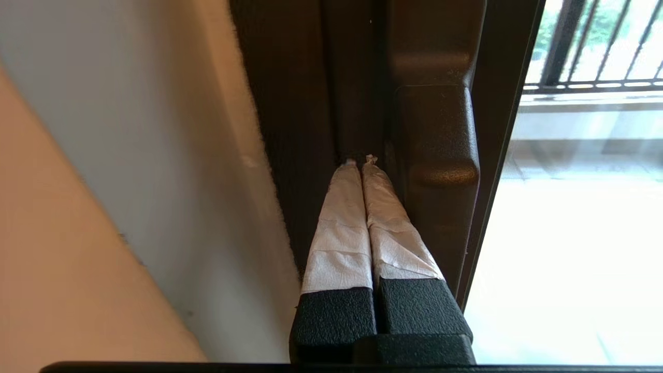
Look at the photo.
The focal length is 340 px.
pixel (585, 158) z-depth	1.71 m
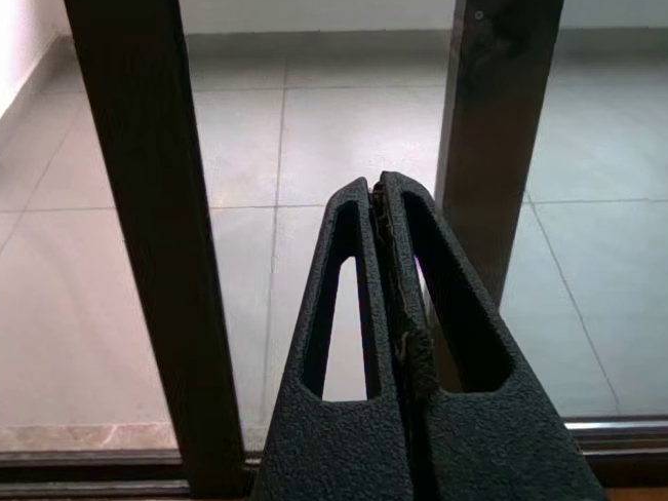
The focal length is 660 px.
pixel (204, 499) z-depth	1.02 m
